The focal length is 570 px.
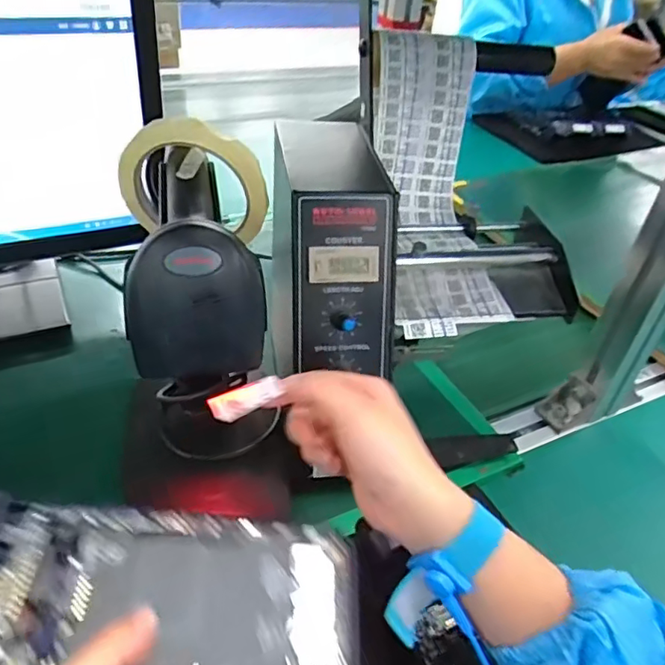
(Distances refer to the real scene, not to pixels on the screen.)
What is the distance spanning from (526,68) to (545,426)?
1.091 ft

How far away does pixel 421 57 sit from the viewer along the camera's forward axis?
0.451 meters

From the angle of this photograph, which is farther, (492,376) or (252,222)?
(492,376)

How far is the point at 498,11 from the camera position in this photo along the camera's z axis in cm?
116.5

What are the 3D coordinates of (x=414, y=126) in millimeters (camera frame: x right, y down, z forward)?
(66, -166, 460)

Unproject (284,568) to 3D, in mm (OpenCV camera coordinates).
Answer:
(-22, 110, 266)

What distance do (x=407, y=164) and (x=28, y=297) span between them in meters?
0.445

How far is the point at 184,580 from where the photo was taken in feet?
0.836

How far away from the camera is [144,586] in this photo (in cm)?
25.0

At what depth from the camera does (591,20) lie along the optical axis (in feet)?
3.992

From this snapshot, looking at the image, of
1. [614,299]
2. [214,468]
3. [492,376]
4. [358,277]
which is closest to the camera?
[358,277]

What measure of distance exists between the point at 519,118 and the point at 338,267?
3.418 feet

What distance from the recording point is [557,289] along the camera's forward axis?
454 mm

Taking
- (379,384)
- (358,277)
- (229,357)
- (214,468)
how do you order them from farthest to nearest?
(214,468)
(358,277)
(379,384)
(229,357)

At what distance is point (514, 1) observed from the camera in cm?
116.9

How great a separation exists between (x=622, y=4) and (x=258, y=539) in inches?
57.21

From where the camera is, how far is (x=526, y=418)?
1.909 feet

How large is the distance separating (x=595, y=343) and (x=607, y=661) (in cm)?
33.2

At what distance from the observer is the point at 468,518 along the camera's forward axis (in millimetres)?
303

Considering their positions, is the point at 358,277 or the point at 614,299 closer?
the point at 358,277

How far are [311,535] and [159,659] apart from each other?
85 mm

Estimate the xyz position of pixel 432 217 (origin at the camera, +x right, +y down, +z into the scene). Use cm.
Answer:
(8.6, -9.9, 49.1)

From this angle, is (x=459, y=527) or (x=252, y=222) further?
(x=252, y=222)
